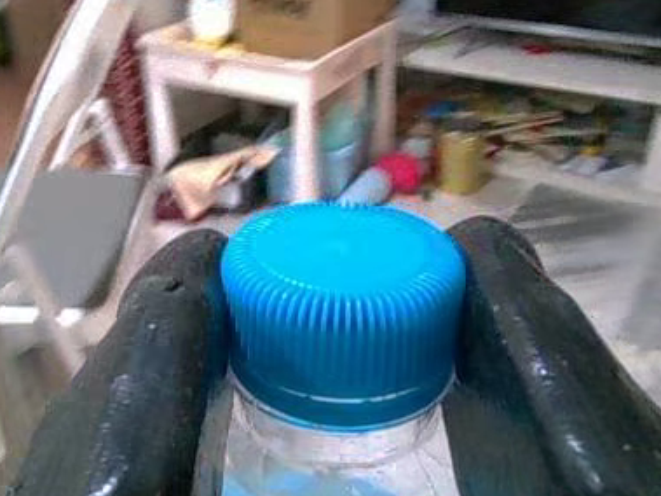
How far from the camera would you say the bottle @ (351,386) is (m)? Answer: 0.077 m
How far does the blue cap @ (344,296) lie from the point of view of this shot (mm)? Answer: 74 mm
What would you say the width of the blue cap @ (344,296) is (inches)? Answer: 1.0 in
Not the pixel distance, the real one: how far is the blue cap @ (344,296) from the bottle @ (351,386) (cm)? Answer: 1.0 cm
